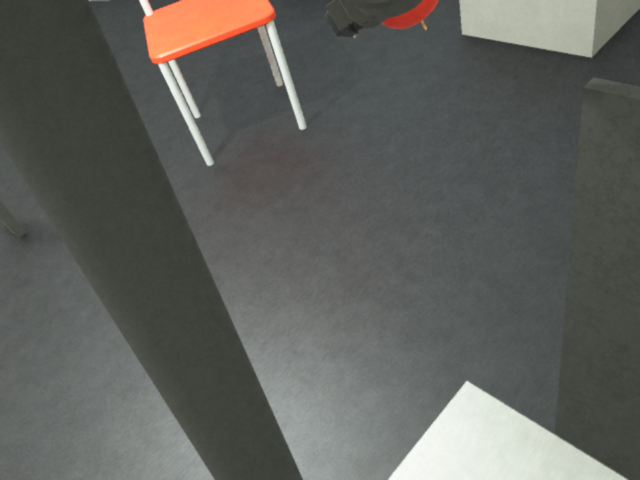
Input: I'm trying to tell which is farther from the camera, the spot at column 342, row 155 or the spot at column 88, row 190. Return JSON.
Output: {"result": "spot at column 342, row 155"}
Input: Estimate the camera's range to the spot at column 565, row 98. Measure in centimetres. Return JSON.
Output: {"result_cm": 194.3}
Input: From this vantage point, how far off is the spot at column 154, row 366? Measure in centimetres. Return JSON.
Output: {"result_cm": 24.5}
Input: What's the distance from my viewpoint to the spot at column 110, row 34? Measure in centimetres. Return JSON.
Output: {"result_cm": 340.3}
